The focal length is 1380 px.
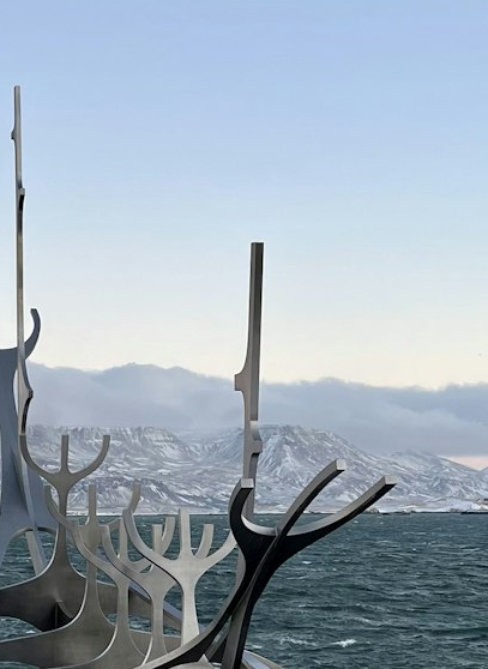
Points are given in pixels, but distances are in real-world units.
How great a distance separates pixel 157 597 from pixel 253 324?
354 centimetres

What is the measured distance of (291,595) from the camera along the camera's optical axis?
151 feet

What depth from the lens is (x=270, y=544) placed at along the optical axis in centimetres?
1026

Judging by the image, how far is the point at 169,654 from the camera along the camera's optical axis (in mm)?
11451

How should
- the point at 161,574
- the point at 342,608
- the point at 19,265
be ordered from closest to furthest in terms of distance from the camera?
1. the point at 161,574
2. the point at 19,265
3. the point at 342,608

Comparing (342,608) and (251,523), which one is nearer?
(251,523)

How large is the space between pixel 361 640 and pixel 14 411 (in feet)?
60.6

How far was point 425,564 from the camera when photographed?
7192cm

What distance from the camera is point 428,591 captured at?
160ft

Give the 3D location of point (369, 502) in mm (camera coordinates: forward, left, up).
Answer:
(10765, -963, -1302)

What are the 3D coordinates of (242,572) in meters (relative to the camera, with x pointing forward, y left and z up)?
(10.60, 0.02, -1.82)

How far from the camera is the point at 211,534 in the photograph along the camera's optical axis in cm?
1190

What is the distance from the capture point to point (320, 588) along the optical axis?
50.4 metres

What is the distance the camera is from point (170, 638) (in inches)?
517

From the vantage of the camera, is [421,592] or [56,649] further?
[421,592]

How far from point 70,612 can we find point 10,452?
68.2 inches

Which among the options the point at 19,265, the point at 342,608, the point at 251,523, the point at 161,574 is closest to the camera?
the point at 251,523

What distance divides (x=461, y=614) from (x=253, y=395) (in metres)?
30.2

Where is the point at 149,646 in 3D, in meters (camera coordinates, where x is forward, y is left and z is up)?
(12.06, 0.83, -2.71)

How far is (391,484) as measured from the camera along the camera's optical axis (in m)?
10.3

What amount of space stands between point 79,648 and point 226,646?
2994mm

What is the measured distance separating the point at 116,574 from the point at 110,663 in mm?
777
